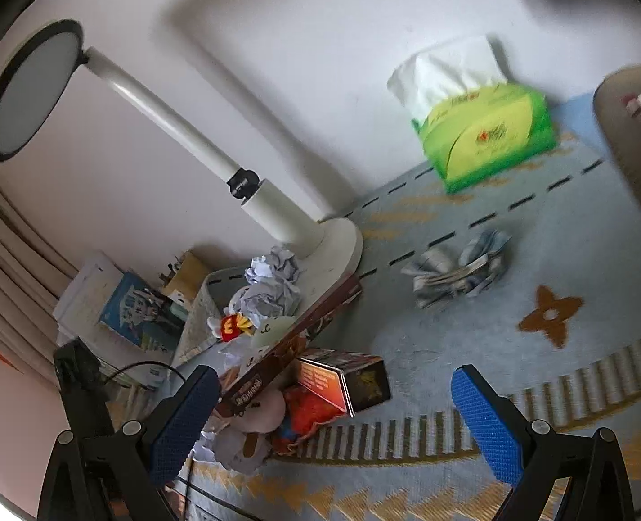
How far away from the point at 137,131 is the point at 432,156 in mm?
400

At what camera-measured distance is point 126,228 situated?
467 millimetres

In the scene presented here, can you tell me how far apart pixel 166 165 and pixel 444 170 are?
0.377m

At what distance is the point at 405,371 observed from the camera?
0.555 feet

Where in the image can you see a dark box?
(344,385)

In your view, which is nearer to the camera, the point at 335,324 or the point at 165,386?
the point at 335,324

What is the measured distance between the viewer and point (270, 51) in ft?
0.787

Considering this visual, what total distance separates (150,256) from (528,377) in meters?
0.632

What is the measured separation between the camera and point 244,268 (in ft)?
1.568

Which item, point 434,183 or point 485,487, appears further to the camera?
point 434,183

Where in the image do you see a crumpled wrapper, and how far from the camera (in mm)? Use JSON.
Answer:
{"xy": [459, 273], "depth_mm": 171}

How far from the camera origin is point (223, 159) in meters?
0.275

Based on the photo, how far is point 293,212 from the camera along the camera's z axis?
31.5 centimetres

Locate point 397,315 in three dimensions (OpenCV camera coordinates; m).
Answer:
(0.060, 0.043, 0.207)

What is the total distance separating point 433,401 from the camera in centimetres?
14.0

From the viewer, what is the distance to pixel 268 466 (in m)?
0.186

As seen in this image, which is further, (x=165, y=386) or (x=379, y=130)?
(x=165, y=386)

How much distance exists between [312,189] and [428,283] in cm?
22.8

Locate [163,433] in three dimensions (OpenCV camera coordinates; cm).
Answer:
(-4.6, 4.8, 5.9)
